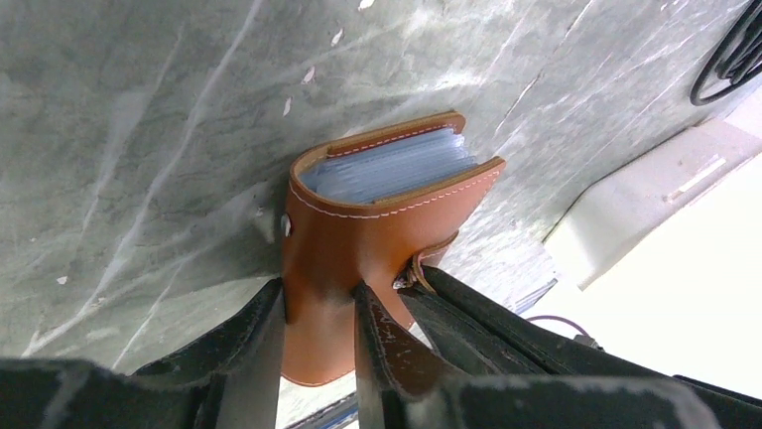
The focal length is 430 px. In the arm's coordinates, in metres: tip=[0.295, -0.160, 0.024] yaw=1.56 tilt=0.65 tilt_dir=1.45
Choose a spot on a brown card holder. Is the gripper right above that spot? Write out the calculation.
Brown card holder: pixel (351, 242)
Going straight down, the gripper lands at: (322, 291)
Gap right in the image ≈ 0.005 m
Gap up in the image ≈ 0.034 m
Image right, in the arm's axes = (cos(yaw), sin(yaw)) = (cos(1.56), sin(1.56)) = (0.011, 1.000)
Image up, in the arm's axes = (-sin(yaw), cos(yaw)) = (-1.000, 0.011)
Move = gap right × image right + gap up × image up = 0.005 × (0.011, 1.000) + 0.034 × (-1.000, 0.011) = (-0.034, 0.005) m
Goal = tip + move = (0.295, -0.160) + (-0.034, 0.005) = (0.261, -0.155) m
Distance to move = √((-0.034)² + 0.005²) = 0.034 m
Lined up (within 0.02 m)? 0.034 ≥ 0.02, so no
